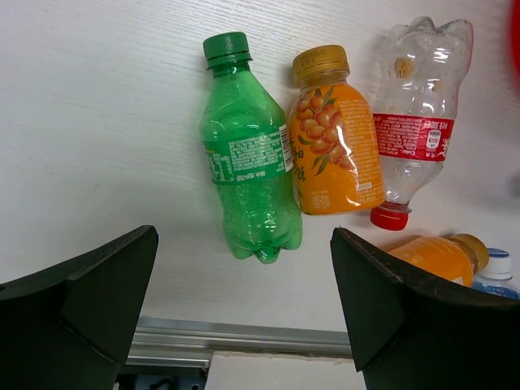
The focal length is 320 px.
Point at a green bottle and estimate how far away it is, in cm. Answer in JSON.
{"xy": [248, 175], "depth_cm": 20.8}
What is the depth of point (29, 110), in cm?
22.5
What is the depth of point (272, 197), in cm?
21.7
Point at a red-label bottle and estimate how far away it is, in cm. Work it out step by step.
Position in the image: (414, 122)
Opposite edges: (397, 229), (432, 22)
Apparent span = √((432 − 397)² + (229 − 22)²) = 210 px
Real span ≈ 15.3 cm
Depth = focal length × real span / apparent span = 320 × 15.3 / 210 = 23.3 cm
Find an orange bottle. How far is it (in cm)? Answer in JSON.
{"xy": [333, 138], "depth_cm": 20.8}
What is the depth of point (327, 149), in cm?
20.9
